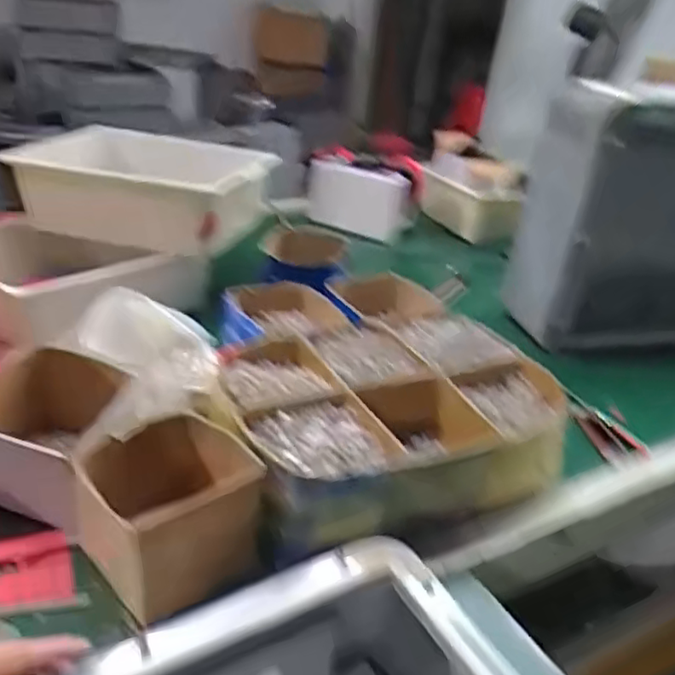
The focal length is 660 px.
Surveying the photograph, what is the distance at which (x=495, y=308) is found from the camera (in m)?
1.21

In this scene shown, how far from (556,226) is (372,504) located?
24.37 inches

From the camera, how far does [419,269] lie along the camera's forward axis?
4.510 ft

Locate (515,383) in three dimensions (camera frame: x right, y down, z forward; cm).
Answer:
(22.9, 5.9, 85.3)

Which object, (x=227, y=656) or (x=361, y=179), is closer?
(x=227, y=656)

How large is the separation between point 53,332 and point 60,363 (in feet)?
0.76

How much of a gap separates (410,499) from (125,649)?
1.184 ft

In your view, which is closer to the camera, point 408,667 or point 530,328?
point 408,667

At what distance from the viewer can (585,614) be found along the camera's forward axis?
1395 mm

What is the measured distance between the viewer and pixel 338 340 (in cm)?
89.6

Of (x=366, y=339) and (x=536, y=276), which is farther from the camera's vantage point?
(x=536, y=276)

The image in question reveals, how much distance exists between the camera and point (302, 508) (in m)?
0.65

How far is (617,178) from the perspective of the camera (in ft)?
3.35

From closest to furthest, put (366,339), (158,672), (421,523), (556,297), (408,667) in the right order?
(158,672), (408,667), (421,523), (366,339), (556,297)

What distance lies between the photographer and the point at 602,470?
867 mm

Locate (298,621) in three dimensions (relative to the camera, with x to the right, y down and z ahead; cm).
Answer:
(-2.6, 19.4, 45.2)

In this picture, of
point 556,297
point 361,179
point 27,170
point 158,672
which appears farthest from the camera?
point 361,179

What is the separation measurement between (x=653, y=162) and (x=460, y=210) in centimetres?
53.1

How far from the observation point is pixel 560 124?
3.280ft

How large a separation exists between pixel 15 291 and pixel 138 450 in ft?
1.15

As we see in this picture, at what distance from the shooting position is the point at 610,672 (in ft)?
4.54

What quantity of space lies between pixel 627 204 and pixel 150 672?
38.11 inches

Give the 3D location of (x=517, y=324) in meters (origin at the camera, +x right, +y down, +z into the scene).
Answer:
(0.325, -0.024, 1.194)
